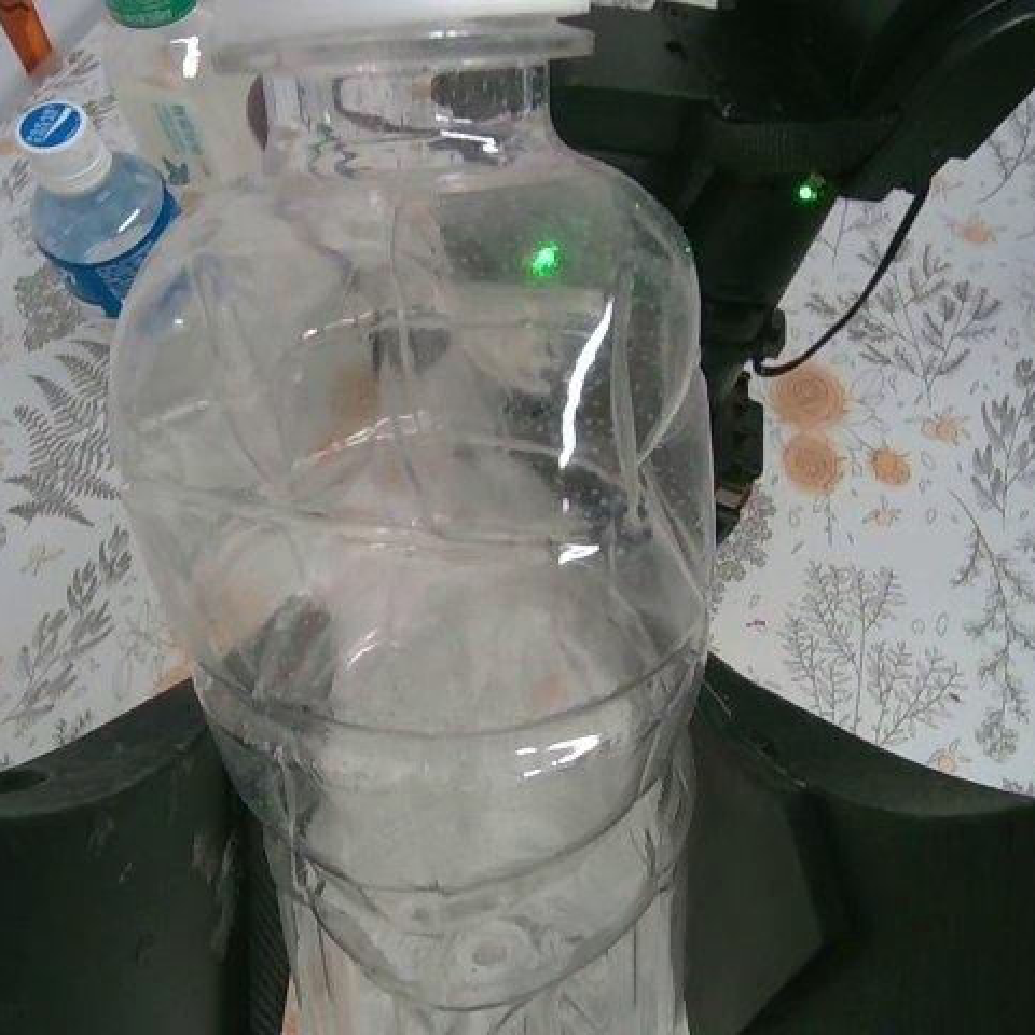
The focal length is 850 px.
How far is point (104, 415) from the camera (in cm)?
46.4
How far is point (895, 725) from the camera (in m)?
0.373
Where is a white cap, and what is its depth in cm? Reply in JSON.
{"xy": [72, 160], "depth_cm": 33.7}
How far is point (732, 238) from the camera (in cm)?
25.7
